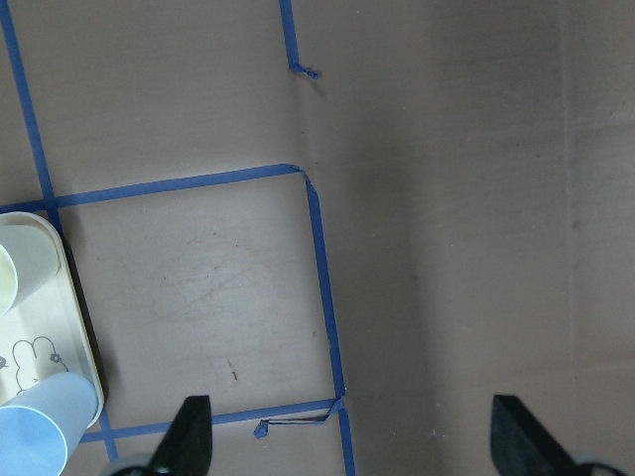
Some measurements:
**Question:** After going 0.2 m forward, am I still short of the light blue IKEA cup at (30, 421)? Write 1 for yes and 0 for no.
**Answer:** 1

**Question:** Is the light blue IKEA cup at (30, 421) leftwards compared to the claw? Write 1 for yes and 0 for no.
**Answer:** 1

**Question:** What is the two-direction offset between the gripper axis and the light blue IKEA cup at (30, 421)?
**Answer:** 0.287 m left / 0.144 m down

